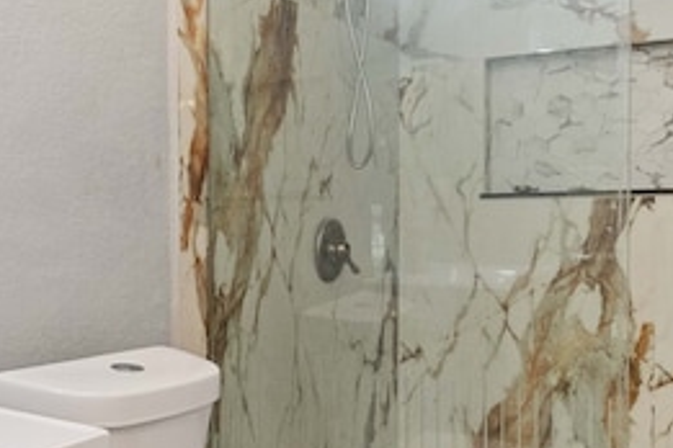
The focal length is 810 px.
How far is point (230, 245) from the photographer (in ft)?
6.31

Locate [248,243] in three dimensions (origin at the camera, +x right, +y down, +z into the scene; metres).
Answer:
(-0.22, 0.05, 1.97)

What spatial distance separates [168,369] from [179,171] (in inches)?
22.0

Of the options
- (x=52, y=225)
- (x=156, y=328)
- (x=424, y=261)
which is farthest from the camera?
(x=424, y=261)

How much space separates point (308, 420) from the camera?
212 cm

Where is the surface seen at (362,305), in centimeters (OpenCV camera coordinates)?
(5, 21, 212)

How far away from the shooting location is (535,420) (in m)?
1.81

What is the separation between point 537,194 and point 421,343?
46 cm

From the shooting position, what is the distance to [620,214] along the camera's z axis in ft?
5.75

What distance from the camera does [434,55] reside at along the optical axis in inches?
81.3

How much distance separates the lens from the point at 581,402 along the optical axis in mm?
1757

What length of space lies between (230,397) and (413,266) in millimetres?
552

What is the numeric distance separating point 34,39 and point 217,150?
587 mm

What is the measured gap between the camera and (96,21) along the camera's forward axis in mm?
1535

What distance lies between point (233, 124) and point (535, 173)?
2.23 feet

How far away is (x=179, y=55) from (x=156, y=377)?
2.59 feet

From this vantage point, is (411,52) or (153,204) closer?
(153,204)

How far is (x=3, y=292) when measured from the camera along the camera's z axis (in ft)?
4.30

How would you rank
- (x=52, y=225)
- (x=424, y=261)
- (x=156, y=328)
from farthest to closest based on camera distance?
1. (x=424, y=261)
2. (x=156, y=328)
3. (x=52, y=225)

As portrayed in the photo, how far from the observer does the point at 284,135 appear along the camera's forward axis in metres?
2.04

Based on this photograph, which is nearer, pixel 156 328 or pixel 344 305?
pixel 156 328

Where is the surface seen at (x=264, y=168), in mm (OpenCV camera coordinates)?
(-185, -135, 2000)

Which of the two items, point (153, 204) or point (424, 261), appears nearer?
point (153, 204)
